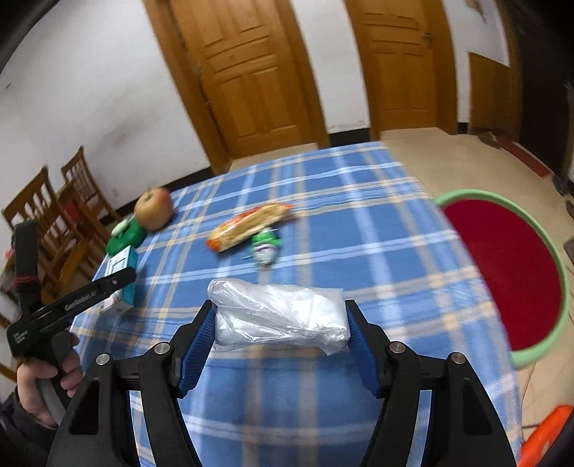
### To reach the orange snack wrapper starting at the apple, which would be the wrong way to move in the image, right or left?
Left

### Reading the scene left to right like a line of text, which comes first, the apple or the orange snack wrapper?
The apple

